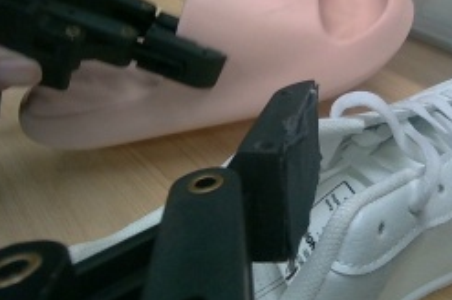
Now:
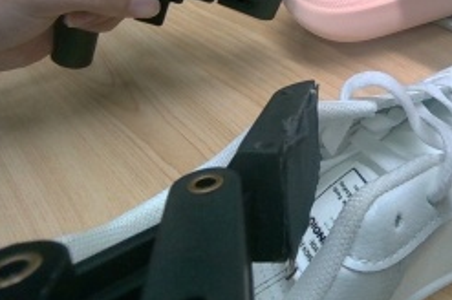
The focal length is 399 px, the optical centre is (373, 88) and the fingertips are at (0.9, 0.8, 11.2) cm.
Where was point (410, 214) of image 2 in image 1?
[393, 223]
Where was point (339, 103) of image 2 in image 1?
[329, 121]
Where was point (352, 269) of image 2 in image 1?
[339, 273]
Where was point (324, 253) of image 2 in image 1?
[314, 258]
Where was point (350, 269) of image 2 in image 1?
[337, 273]
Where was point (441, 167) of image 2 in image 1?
[422, 179]
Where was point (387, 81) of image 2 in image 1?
[373, 101]
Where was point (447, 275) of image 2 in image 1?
[432, 281]
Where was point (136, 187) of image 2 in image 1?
[137, 201]
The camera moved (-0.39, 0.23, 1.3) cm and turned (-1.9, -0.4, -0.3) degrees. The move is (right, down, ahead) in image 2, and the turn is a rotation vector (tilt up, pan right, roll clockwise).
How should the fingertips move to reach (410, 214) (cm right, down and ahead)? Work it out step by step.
Same point in image 1: (393, 223)
Lens distortion: small
Corrected for the turn = (393, 223) rotated by (1.9, 0.4, 0.3) degrees = (395, 209)
Disparity in x = 395 - 410 = -15 px
Pixels from centre = 395 - 373 = 22 px
Depth = (focal length * move right - pixels from centre * move ahead) / disparity = (399 * (-0.39) - 22 * 1.3) / (-15) = (-155.61 - 28.6) / (-15) = -184.21 / (-15) = 12.3 cm
Right of the camera = (x - centre x) * depth / focal length = (410 - 373) * 12.3 / 399 = 1.1 cm
Down from the camera = (y - centre y) * depth / focal length = (214 - 88) * 12.3 / 399 = 3.9 cm
From the fingertips = (right, down, depth) - fingertips = (1.1, 3.9, 12.3) - (0.9, 0.8, 11.2) = (0.2, 3.1, 1.1) cm
Between the fingers? no
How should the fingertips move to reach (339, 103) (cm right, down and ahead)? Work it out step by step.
Same point in image 1: (329, 121)
Lens distortion: small
Corrected for the turn = (329, 121) rotated by (1.9, 0.4, 0.3) degrees = (332, 107)
Disparity in x = 332 - 339 = -7 px, too small to triangulate
Depth: about 14.8 cm
Right of the camera = (x - centre x) * depth / focal length = (339 - 373) * 14.8 / 399 = -1.3 cm
Down from the camera = (y - centre y) * depth / focal length = (103 - 88) * 14.8 / 399 = 0.6 cm
From the fingertips = (right, down, depth) - fingertips = (-1.3, 0.6, 14.8) - (0.9, 0.8, 11.2) = (-2.2, -0.2, 3.6) cm
Between the fingers? no
